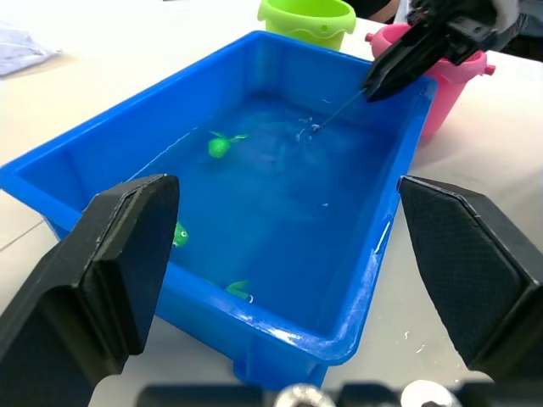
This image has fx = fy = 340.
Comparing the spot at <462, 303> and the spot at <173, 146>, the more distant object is the spot at <173, 146>.
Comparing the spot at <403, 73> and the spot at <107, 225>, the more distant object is the spot at <403, 73>.
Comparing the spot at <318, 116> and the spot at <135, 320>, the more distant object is the spot at <318, 116>.
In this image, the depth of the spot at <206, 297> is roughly 5.1 inches.
